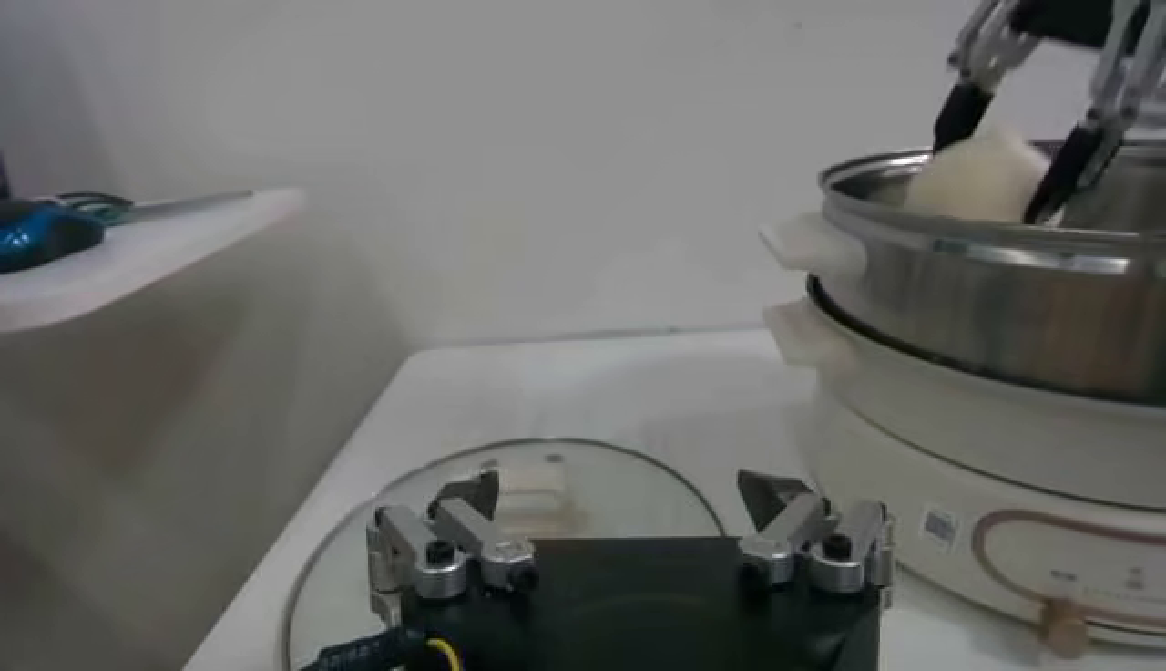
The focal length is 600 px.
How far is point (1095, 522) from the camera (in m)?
0.276
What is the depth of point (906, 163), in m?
0.453
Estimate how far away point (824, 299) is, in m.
0.375
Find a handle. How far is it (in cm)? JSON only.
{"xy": [811, 248], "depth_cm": 33.5}
